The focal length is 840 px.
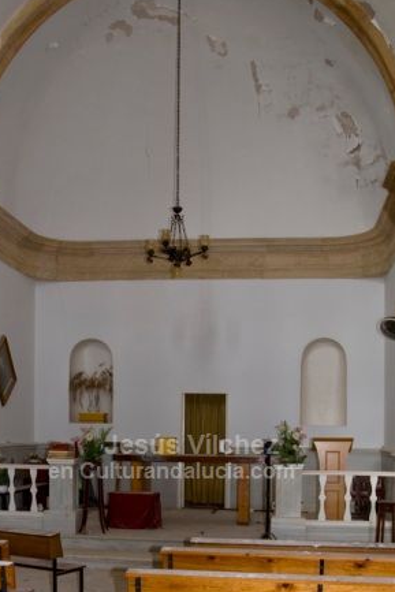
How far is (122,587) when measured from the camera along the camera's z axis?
351 inches

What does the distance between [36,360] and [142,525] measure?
4957 millimetres

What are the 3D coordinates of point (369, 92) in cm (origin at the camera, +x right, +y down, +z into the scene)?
(266, -315, 1328)

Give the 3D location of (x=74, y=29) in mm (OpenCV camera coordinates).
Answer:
(-1968, -4246, 13526)

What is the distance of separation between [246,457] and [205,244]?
303cm

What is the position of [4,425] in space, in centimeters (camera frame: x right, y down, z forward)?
(-316, 213, 1349)

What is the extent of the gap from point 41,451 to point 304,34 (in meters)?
8.32

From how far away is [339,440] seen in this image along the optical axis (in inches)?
525

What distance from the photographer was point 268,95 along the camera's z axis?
47.9ft

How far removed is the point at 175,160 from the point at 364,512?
6.88 meters

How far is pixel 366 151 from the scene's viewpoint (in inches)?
573

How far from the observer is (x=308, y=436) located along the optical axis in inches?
578

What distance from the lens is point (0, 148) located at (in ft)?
44.5

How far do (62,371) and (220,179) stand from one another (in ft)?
14.8

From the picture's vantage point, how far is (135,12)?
13646 millimetres

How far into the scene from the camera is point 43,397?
49.9 ft

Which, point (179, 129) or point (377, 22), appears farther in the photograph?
point (179, 129)

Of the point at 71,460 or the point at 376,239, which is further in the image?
the point at 376,239

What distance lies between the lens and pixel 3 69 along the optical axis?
12.1m

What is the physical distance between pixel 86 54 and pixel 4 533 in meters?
9.18

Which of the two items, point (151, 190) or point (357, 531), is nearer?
point (357, 531)
